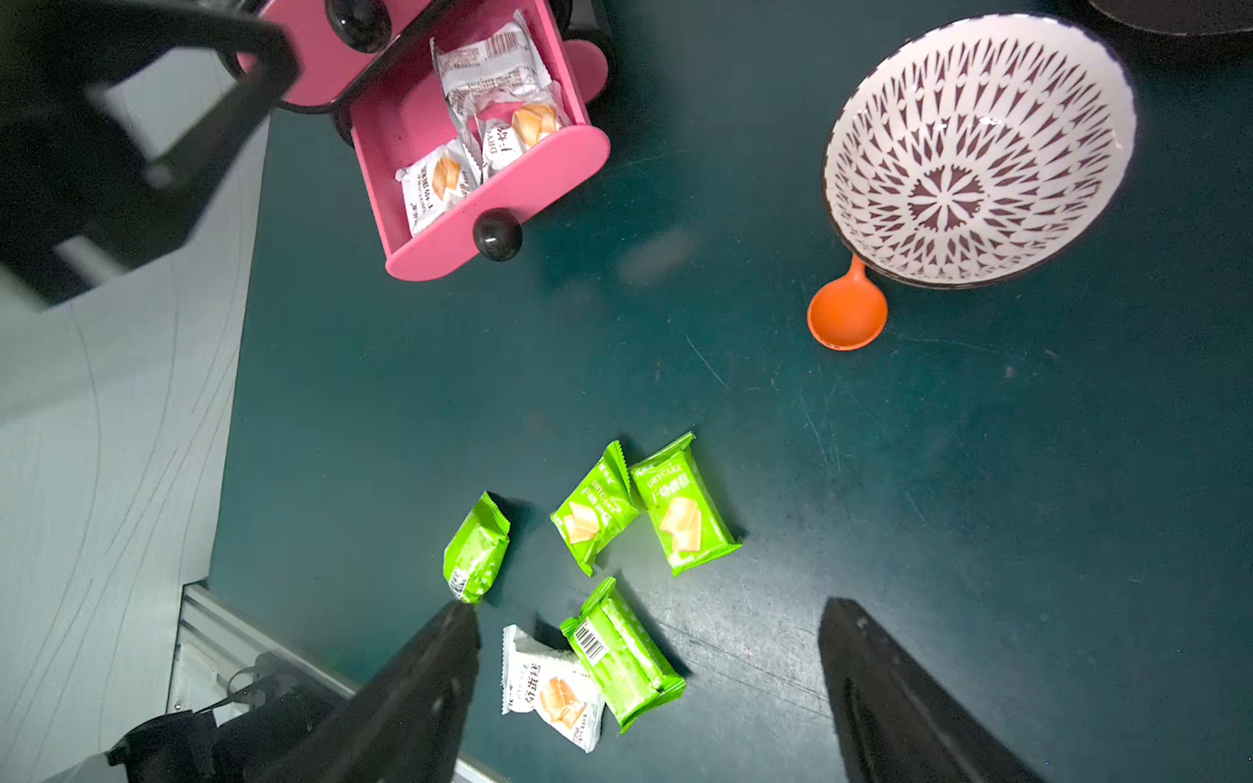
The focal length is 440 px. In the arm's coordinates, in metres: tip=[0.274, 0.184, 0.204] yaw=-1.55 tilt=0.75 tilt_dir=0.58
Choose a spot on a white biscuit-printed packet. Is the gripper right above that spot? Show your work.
White biscuit-printed packet: at (545, 683)
Spot straight below the gripper: (779, 519)
Error right in the image ≈ -0.161 m
Error up in the image ≈ -0.113 m
Image right, in the arm's axes = (cos(yaw), sin(yaw)) = (cos(-1.55), sin(-1.55)) = (0.021, -1.000)
Image up, in the arm's axes = (-sin(yaw), cos(yaw)) = (1.000, 0.021)
Move = error right · image right + error up · image up = -0.161 · (0.021, -1.000) + (-0.113) · (1.000, 0.021) = (-0.116, 0.159) m
New position = tip + move = (0.274, 0.184) + (-0.116, 0.159) = (0.158, 0.343) m
Length of the move = √((-0.116)² + 0.159²) = 0.197 m
Lined up (within 0.02 m)? 0.197 ≥ 0.02, so no
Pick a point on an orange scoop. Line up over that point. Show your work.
Orange scoop: at (846, 305)
Spot straight below the gripper: (779, 519)
Error right in the image ≈ 0.043 m
Error up in the image ≈ 0.119 m
Image right, in the arm's axes = (cos(yaw), sin(yaw)) = (cos(-1.55), sin(-1.55)) = (0.021, -1.000)
Image up, in the arm's axes = (-sin(yaw), cos(yaw)) = (1.000, 0.021)
Move = error right · image right + error up · image up = 0.043 · (0.021, -1.000) + 0.119 · (1.000, 0.021) = (0.120, -0.041) m
New position = tip + move = (0.274, 0.184) + (0.120, -0.041) = (0.394, 0.143) m
Length of the move = √(0.120² + (-0.041)²) = 0.127 m
Lined up before the move (within 0.02 m)? 0.127 ≥ 0.02, so no
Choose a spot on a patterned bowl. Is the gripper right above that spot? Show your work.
Patterned bowl: at (981, 145)
Spot straight below the gripper: (779, 519)
Error right in the image ≈ 0.112 m
Error up in the image ≈ 0.187 m
Image right, in the arm's axes = (cos(yaw), sin(yaw)) = (cos(-1.55), sin(-1.55)) = (0.021, -1.000)
Image up, in the arm's axes = (-sin(yaw), cos(yaw)) = (1.000, 0.021)
Move = error right · image right + error up · image up = 0.112 · (0.021, -1.000) + 0.187 · (1.000, 0.021) = (0.189, -0.108) m
New position = tip + move = (0.274, 0.184) + (0.189, -0.108) = (0.463, 0.076) m
Length of the move = √(0.189² + (-0.108)²) = 0.218 m
Lined up (within 0.02 m)? 0.218 ≥ 0.02, so no
